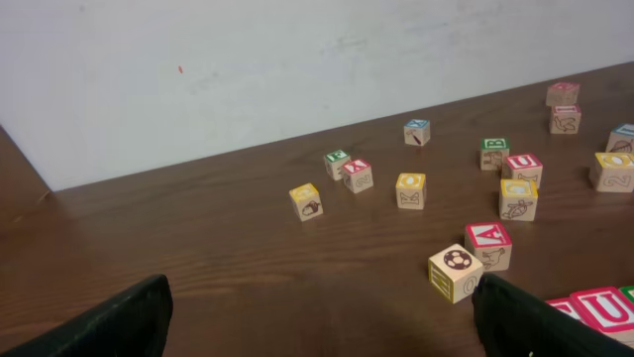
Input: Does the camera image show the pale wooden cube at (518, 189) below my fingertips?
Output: no
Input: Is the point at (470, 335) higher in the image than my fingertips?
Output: no
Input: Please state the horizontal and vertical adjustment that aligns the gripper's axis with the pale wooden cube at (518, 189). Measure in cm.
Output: 19.7 centimeters to the right and 7.6 centimeters down
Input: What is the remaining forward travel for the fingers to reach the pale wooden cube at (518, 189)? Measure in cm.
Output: approx. 20.8 centimeters
